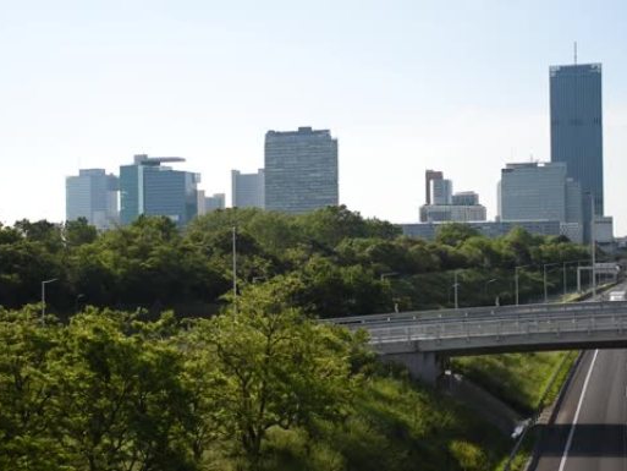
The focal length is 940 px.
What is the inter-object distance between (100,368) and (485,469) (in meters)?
19.4

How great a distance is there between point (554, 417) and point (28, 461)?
33367 millimetres

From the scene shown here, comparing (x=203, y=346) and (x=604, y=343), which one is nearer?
(x=203, y=346)

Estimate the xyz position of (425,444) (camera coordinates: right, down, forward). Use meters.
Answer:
(4.89, 9.08, 40.65)

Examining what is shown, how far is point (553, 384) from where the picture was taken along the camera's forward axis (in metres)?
58.8

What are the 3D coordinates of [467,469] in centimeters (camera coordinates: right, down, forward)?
(645, 978, 3912)

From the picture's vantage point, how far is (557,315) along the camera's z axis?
4890 cm

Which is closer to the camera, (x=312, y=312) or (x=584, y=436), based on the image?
(x=584, y=436)

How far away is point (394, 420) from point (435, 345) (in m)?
6.88

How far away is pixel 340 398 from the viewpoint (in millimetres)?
34550

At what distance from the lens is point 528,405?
53799mm

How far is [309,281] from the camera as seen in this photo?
72.7 meters

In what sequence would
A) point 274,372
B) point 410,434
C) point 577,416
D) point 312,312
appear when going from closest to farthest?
point 274,372 → point 410,434 → point 577,416 → point 312,312

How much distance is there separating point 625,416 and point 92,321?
32.4m

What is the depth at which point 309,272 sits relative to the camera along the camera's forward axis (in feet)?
248

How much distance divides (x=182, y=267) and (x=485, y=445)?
130 feet

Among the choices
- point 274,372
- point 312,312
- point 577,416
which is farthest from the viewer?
point 312,312

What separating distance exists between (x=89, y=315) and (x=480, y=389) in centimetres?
3031

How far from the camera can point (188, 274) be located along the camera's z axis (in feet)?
255

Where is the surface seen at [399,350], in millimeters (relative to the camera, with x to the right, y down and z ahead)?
(4335, 5823, 47459)

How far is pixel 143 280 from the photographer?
7327 centimetres

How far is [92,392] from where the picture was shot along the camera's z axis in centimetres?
2570
